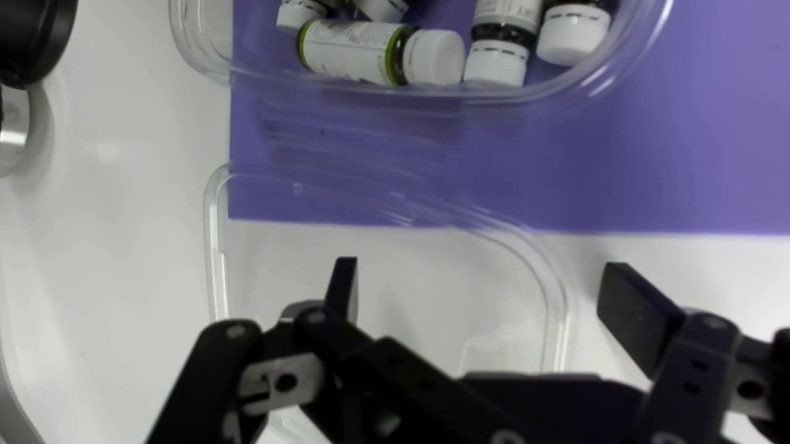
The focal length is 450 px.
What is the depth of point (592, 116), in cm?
16.7
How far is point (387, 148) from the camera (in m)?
0.21
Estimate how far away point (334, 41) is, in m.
0.19
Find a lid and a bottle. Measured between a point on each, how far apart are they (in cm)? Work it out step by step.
Lid: at (497, 57), depth ≈ 16.0 cm
Bottle: at (387, 54), depth ≈ 17.2 cm
Offset across the image ≈ 3.9 cm
Depth offset = 17.2 − 16.0 = 1.2 cm
Distance = √(offset across the image² + depth offset²) = √(3.9² + 1.2²) = 4.1 cm
